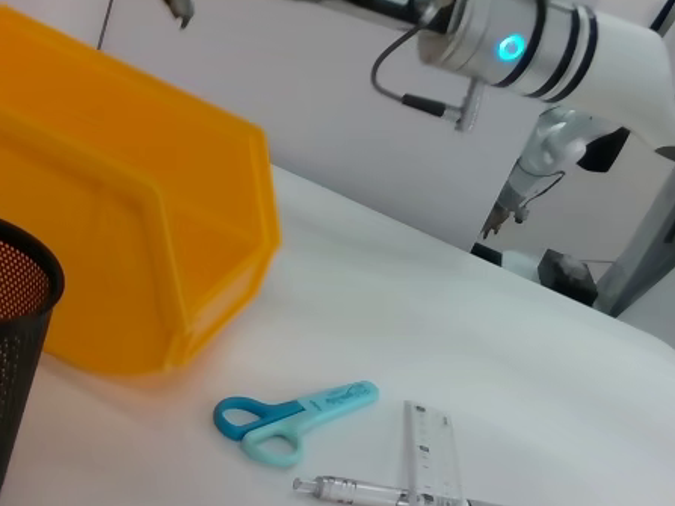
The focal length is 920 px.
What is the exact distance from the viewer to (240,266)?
1.658 ft

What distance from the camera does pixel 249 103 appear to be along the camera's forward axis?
87.7 centimetres

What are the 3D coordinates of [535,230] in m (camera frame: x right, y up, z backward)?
(0.566, 0.065, -2.685)

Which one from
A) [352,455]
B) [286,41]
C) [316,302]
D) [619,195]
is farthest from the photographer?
[619,195]

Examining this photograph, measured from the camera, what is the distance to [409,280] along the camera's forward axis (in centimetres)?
73.7

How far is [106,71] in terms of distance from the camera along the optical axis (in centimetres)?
54.5

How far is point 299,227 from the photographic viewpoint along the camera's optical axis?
750 millimetres

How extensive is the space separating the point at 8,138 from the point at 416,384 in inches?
11.75

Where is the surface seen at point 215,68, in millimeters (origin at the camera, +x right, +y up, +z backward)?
(-116, 175, -872)

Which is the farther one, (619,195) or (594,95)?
(619,195)

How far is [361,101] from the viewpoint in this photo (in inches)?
33.63

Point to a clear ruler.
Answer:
(437, 485)

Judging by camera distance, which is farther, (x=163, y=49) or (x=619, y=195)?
(x=619, y=195)

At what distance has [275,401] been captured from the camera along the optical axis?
514 mm

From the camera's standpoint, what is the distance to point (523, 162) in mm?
2077

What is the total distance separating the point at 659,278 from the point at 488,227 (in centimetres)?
42.6

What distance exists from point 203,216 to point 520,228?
223.2 centimetres

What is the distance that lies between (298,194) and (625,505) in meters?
0.385

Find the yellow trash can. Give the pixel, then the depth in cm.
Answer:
(43, 207), 43.2 cm
